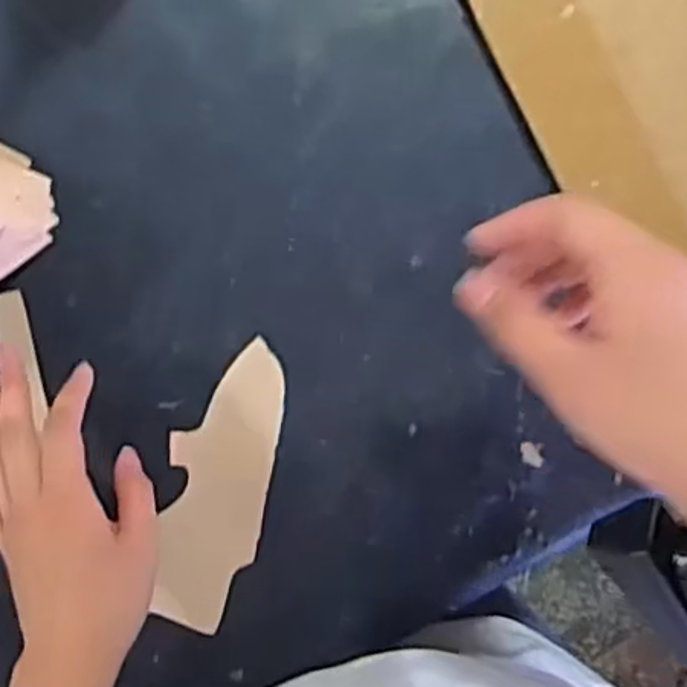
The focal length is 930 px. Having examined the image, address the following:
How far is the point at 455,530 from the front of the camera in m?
0.52

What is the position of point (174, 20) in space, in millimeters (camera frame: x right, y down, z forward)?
(-88, -165, 488)

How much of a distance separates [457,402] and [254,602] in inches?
6.24

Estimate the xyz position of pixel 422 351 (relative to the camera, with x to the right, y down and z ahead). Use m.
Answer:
(0.041, 0.006, 0.513)

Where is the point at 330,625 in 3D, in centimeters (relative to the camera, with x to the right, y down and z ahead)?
(-0.7, 15.9, 51.3)

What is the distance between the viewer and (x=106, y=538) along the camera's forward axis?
0.41 m

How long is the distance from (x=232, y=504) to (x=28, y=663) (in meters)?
0.14

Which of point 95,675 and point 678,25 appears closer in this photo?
point 95,675

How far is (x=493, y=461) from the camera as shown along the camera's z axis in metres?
0.52

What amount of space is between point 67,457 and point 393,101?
0.25 m

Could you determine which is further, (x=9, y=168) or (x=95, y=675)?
(x=9, y=168)

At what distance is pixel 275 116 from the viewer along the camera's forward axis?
0.50 metres

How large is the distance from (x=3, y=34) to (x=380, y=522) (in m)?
0.33

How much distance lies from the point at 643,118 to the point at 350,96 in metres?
0.15

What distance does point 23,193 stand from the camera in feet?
1.56

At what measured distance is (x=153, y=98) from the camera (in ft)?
1.61

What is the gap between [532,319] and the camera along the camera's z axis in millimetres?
350

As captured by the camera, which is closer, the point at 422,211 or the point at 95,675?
the point at 95,675

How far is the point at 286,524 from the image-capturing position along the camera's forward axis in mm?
511

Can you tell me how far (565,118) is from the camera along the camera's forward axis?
1.688ft

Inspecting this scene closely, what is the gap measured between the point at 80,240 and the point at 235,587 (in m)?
0.21
